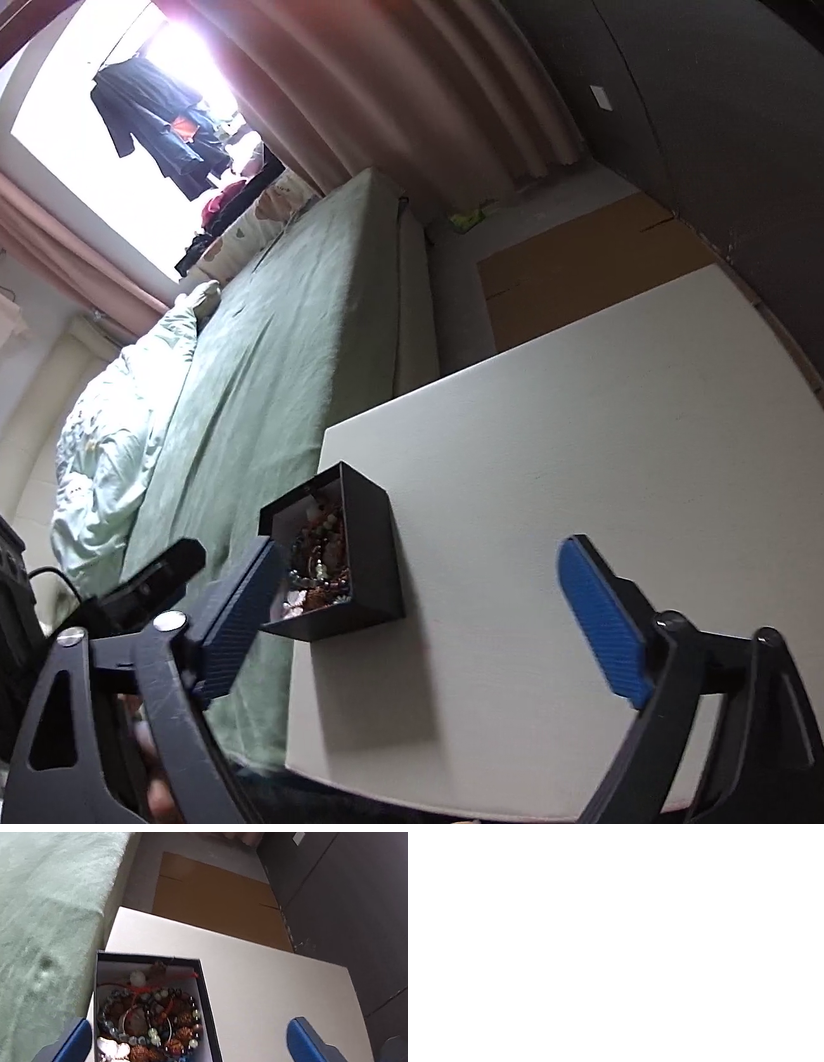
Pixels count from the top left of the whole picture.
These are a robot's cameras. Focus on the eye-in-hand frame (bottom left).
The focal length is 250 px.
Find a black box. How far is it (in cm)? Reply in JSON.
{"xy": [211, 1056], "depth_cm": 20.6}
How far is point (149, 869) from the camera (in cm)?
117.0
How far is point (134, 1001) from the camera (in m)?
0.23
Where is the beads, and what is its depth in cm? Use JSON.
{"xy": [149, 1024], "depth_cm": 22.9}
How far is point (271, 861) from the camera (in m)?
1.48
